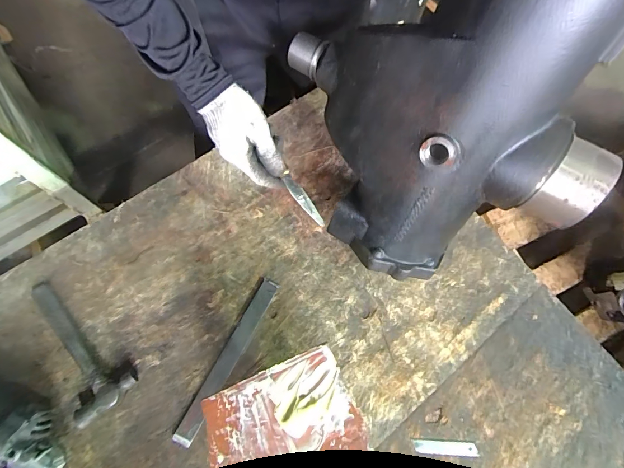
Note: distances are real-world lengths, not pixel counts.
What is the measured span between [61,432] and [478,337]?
67.1 cm

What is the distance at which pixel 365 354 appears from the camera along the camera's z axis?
56.1cm

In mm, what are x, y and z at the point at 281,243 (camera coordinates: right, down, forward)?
(-54, 18, 612)

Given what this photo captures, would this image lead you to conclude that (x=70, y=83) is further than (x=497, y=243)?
Yes

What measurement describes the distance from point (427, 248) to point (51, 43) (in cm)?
156.2

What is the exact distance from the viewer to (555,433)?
1.749ft

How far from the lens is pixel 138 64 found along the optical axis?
4.066 ft

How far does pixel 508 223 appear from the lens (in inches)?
42.02

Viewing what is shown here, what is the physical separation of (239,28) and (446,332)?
0.585 m

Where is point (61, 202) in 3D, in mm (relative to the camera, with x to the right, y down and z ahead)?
(-680, -84, 925)

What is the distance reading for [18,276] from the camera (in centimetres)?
57.0

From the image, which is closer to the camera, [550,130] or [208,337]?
[550,130]

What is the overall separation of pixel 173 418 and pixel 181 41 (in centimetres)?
51.6

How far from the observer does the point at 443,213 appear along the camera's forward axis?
0.438 m

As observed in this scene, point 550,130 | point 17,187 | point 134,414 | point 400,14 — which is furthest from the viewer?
point 400,14

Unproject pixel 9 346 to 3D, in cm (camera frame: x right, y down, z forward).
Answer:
(-49.0, 18.2, 55.1)

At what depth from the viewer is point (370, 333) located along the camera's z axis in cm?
57.1

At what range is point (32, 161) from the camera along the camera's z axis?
0.747 metres

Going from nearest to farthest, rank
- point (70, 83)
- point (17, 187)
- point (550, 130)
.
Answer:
point (550, 130) < point (17, 187) < point (70, 83)

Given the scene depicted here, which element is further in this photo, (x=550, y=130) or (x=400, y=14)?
(x=400, y=14)

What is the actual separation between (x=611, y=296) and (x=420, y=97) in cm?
97.5

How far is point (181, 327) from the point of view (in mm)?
554

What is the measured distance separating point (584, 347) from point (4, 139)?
3.735ft
